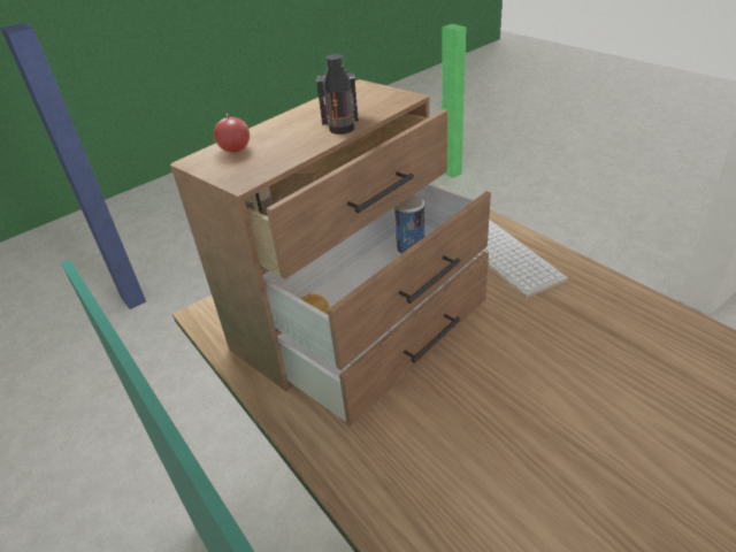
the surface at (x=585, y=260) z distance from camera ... 58.6 inches
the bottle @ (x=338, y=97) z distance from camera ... 40.8 inches
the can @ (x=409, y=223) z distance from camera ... 48.0 inches
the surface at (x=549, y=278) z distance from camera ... 55.8 inches
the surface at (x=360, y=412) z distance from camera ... 44.1 inches
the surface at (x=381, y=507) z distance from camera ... 38.8 inches
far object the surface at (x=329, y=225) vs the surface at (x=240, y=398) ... The surface at (x=240, y=398)
